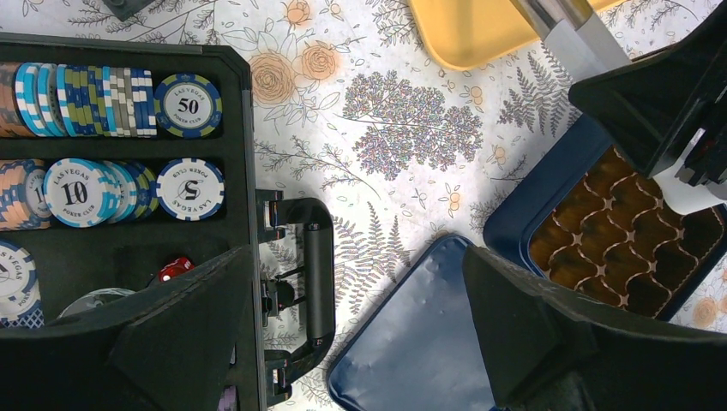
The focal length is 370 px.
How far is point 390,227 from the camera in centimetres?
32.4

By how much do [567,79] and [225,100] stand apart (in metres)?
0.313

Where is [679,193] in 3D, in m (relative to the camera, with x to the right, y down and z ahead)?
(0.181, -0.009, 0.210)

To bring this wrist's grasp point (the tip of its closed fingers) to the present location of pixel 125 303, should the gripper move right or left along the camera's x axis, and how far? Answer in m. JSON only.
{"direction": "left", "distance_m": 0.054}

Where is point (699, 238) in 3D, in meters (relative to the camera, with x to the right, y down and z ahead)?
(0.337, 0.029, 0.367)

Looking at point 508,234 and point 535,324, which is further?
point 508,234

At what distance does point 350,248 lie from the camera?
1.039 ft

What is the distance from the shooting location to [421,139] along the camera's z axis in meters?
0.321

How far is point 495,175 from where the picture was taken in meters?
0.345

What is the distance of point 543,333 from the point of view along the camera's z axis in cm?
8.4

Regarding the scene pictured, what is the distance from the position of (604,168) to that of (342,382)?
31.6 centimetres

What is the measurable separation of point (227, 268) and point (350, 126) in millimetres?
206

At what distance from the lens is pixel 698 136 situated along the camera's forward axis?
0.632 ft

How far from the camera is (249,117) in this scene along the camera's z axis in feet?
0.768

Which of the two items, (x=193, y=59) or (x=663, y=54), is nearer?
(x=663, y=54)

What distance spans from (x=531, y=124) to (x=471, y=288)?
0.873ft

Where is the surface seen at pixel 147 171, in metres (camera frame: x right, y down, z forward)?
(-0.135, -0.024, 0.228)

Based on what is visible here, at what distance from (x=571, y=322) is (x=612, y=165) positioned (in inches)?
13.21

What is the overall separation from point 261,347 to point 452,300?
18.1 cm

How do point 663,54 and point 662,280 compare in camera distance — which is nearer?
point 663,54

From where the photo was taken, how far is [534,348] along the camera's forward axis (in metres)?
0.088

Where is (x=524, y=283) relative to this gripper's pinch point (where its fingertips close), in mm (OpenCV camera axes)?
(45, 1, -50)

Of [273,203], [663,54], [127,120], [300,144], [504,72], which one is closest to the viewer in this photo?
[663,54]

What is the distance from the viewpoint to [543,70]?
34.4cm

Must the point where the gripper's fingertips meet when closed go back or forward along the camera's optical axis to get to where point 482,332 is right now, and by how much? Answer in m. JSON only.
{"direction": "back", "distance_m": 0.023}

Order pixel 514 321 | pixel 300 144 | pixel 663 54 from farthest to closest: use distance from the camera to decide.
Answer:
pixel 300 144, pixel 663 54, pixel 514 321

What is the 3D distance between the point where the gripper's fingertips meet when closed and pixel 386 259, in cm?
18.0
